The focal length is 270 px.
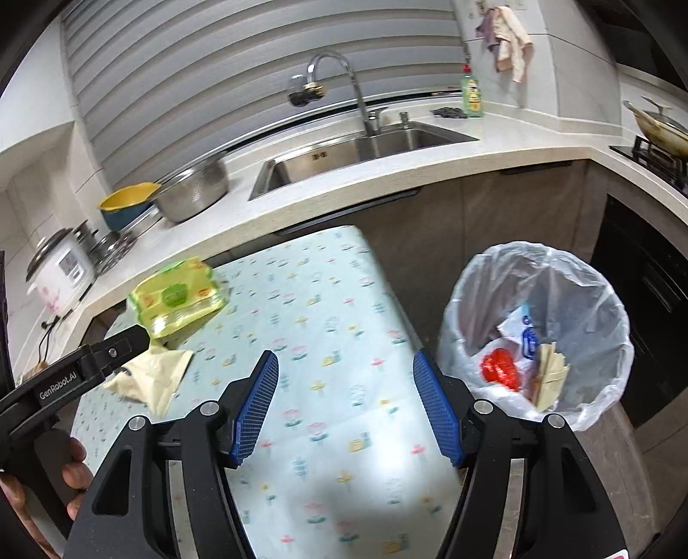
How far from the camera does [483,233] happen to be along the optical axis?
1.934ft

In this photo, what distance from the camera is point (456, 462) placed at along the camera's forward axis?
0.060m

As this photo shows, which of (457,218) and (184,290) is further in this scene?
(457,218)

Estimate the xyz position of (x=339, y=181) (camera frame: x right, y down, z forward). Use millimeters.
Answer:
(-12, -203, 475)

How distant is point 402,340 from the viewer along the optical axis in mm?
271

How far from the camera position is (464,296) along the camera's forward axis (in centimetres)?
29.5

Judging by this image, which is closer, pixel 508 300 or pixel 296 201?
pixel 508 300

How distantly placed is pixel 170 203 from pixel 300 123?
1.923ft

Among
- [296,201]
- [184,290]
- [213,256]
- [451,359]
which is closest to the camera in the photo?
[451,359]

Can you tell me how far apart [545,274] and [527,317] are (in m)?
0.102

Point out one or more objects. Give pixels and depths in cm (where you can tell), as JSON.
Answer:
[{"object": "trash bin", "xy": [538, 336]}, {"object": "torn beige foil-lined pouch", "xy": [151, 379], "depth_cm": 27.1}, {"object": "yellow-green wrapper", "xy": [179, 297], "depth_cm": 35.6}, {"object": "pan", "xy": [658, 129]}]

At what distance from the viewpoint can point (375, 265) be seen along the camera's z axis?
1.254 feet

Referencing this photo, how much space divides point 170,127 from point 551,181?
130.8 cm

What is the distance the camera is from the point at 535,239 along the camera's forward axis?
635mm

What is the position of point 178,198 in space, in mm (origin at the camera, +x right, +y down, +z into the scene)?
(-435, -235, 567)

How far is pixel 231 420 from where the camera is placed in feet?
0.231

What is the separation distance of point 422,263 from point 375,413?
456 millimetres

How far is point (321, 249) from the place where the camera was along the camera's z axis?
0.438 meters
